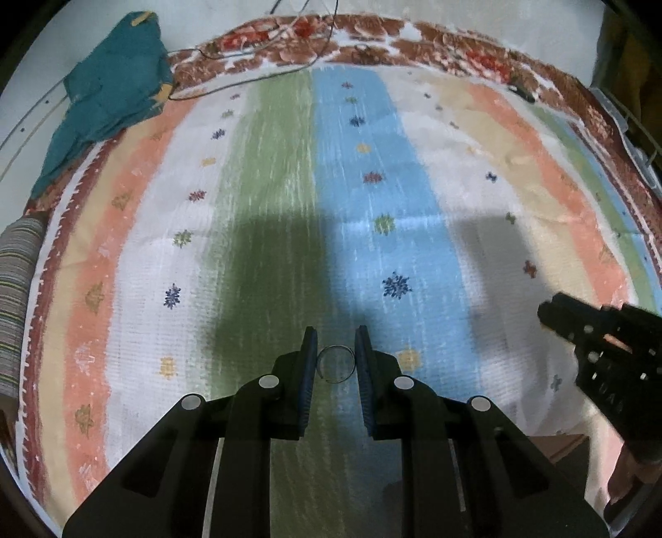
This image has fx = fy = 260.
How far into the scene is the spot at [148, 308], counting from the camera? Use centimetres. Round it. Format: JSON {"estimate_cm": 18}
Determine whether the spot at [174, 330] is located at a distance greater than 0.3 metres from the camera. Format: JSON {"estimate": false}
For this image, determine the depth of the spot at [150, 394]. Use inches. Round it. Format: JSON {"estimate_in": 6}
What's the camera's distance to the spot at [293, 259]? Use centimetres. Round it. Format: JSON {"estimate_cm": 21}
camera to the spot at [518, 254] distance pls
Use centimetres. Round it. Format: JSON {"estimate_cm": 20}
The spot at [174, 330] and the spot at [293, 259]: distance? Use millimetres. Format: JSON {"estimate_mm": 116}
